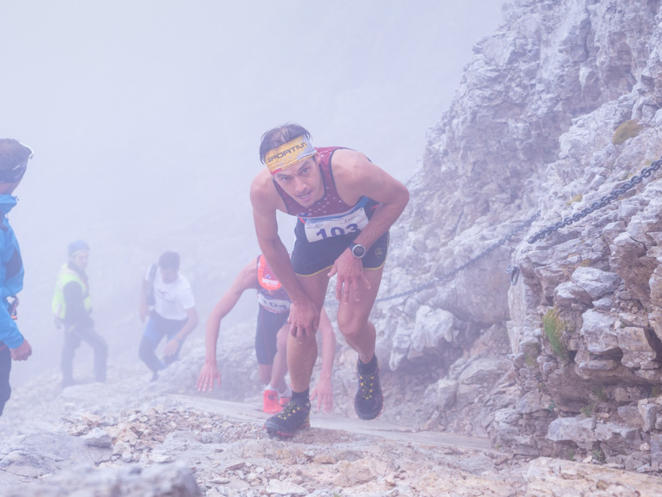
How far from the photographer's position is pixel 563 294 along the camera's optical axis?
13.2ft

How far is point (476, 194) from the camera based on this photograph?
30.2ft

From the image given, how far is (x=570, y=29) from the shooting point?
8053 mm

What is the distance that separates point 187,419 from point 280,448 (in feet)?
5.38

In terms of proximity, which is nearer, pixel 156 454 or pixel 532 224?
pixel 156 454

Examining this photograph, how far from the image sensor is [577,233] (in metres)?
4.57

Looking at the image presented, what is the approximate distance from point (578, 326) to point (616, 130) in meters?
3.35

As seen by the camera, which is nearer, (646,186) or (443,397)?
(646,186)

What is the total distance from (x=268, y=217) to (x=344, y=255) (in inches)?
28.7

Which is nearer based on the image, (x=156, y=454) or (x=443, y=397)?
(x=156, y=454)

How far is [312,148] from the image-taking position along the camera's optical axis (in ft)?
14.1

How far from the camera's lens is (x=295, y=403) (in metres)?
4.77

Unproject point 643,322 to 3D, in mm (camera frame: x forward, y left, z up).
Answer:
(3444, -2120, -504)

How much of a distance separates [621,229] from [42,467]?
477 cm

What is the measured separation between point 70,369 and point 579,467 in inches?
551

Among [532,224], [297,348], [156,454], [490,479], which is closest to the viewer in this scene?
[490,479]

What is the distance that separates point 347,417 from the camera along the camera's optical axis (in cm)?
801

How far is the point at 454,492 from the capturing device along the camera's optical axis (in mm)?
3038

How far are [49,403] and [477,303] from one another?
35.4 feet

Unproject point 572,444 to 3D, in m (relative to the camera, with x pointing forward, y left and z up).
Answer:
(3.80, -1.81, -1.46)

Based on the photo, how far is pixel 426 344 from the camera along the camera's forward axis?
24.7 ft

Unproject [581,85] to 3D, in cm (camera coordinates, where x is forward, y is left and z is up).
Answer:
(788, -389, 252)

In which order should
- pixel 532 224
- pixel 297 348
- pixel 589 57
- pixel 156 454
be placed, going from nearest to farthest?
pixel 156 454, pixel 297 348, pixel 532 224, pixel 589 57
